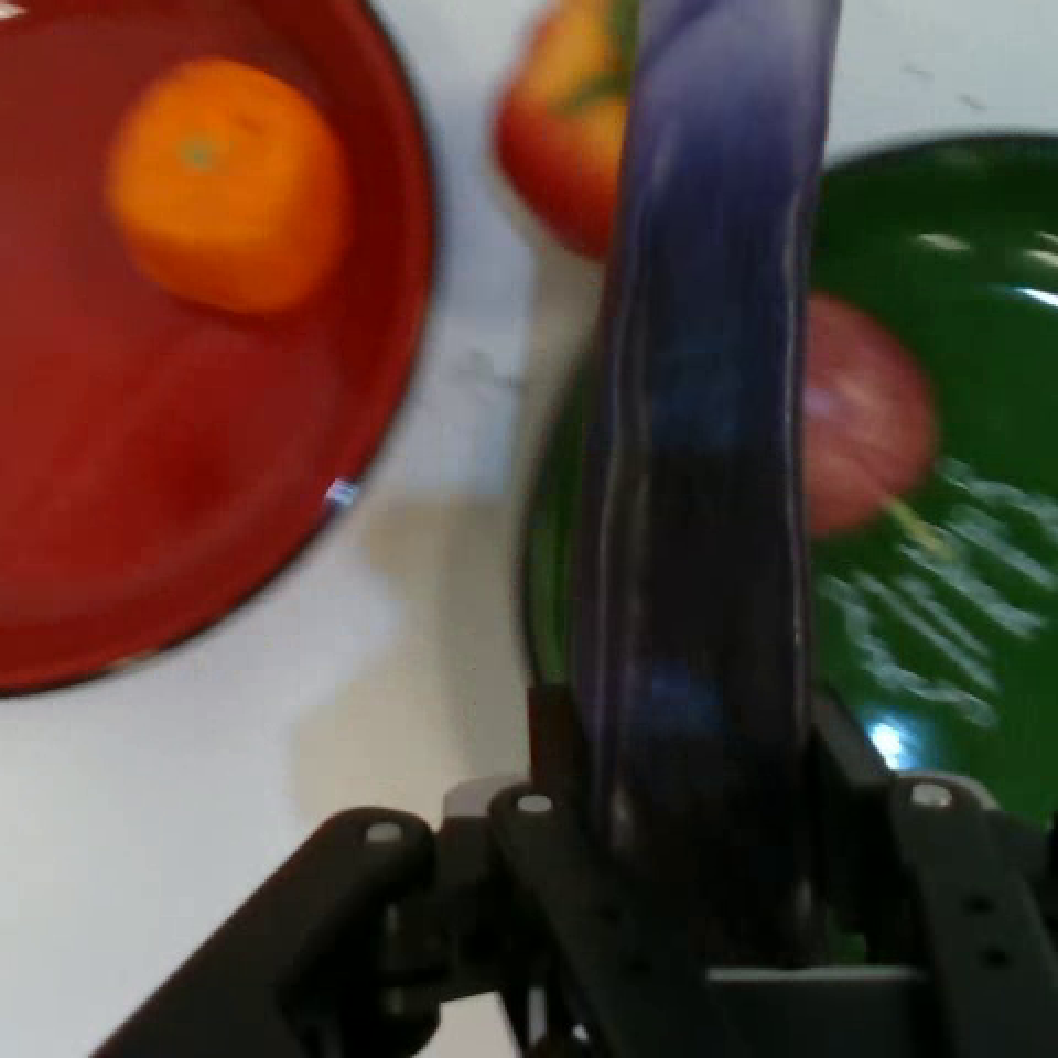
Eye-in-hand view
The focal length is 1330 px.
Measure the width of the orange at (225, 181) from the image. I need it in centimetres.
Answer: About 6.9 centimetres
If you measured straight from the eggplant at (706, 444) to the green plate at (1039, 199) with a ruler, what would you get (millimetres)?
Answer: About 252 millimetres
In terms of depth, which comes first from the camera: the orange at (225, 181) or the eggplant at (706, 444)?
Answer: The eggplant
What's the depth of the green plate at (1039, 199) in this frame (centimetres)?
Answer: About 36.5 centimetres
